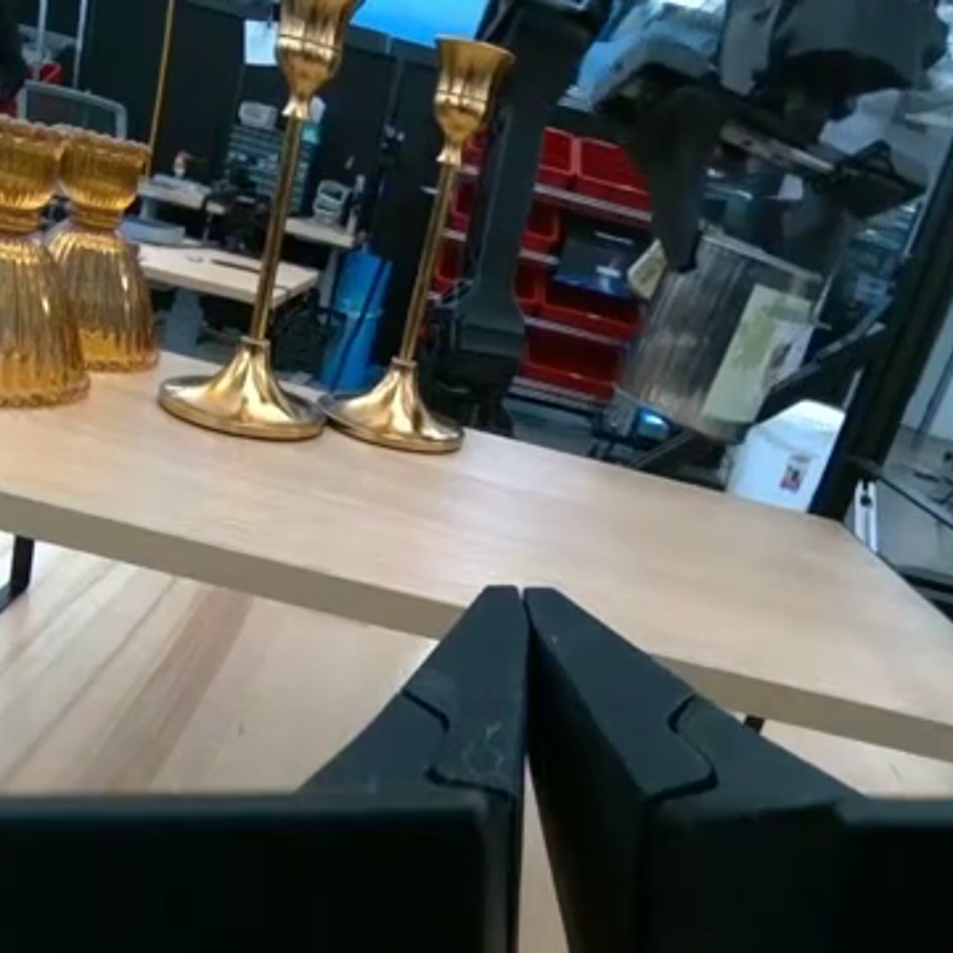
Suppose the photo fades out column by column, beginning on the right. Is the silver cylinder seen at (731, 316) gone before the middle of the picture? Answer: yes
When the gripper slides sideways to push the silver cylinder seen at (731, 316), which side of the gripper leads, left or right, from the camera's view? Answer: right
